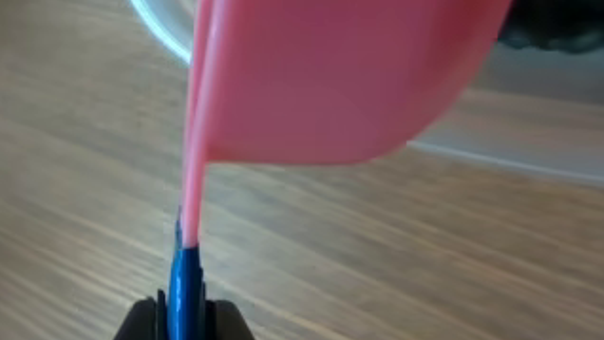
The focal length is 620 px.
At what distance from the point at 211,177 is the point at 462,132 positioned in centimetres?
9.2

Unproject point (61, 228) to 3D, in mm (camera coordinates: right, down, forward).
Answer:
(-114, 29, 282)

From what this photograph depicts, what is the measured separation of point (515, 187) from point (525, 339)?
45 mm

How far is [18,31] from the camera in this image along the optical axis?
260 millimetres

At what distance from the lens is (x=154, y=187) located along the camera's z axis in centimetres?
24.7

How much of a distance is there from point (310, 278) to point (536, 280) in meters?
0.072

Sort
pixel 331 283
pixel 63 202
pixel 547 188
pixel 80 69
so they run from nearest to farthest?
pixel 547 188 → pixel 331 283 → pixel 80 69 → pixel 63 202

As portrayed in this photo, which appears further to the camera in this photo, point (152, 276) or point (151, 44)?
point (152, 276)

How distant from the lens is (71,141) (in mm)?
263

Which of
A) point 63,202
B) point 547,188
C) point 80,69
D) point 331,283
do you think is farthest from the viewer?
point 63,202

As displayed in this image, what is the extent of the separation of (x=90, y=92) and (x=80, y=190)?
0.048 meters

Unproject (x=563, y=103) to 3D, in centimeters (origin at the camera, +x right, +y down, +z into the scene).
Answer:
(6.6, -1.8, 17.2)

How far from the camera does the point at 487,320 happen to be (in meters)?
0.200

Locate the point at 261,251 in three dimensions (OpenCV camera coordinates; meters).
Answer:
(-0.016, 0.030, 0.231)

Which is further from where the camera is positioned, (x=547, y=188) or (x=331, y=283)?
(x=331, y=283)

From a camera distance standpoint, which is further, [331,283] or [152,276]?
[152,276]

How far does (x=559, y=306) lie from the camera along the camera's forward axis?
0.620 ft

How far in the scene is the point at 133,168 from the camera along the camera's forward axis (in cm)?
25.0

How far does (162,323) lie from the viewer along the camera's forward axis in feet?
0.272

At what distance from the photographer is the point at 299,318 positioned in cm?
23.2

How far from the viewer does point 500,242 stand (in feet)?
0.626

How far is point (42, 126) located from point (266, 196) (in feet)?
0.393

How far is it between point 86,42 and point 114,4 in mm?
24
